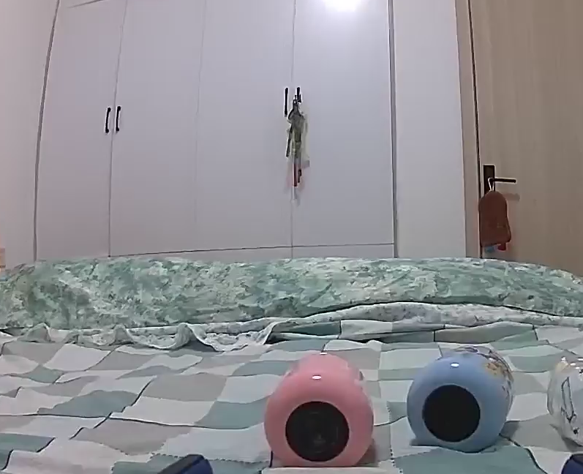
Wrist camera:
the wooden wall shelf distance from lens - Wooden wall shelf not found
pixel (55, 114) z-depth - 2.53 metres
